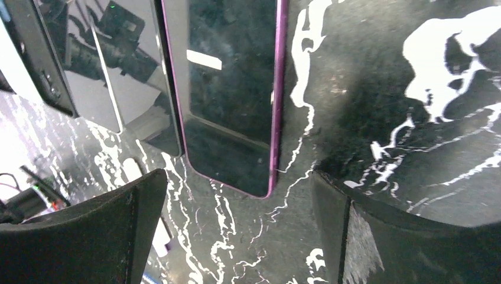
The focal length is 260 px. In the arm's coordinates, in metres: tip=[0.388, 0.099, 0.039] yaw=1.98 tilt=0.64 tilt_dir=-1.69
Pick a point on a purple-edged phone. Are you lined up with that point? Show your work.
Purple-edged phone: at (227, 41)
Spot straight below the gripper: (255, 158)
Offset right in the image ~ -0.019 m
Offset up in the image ~ 0.068 m
Image right, in the arm's axes = (cos(yaw), sin(yaw)) = (cos(1.98), sin(1.98)) = (-0.398, 0.917)
Image up, in the arm's axes = (-sin(yaw), cos(yaw)) = (-0.917, -0.398)
Move = offset right * image right + offset up * image up = -0.019 * (-0.398, 0.917) + 0.068 * (-0.917, -0.398) = (-0.055, -0.044) m
New position = tip + move = (0.388, 0.099) + (-0.055, -0.044) = (0.333, 0.055) m
Distance to move = sqrt((-0.055)**2 + (-0.044)**2) = 0.070 m
Lined up (within 0.02 m)? 0.070 >= 0.02, so no
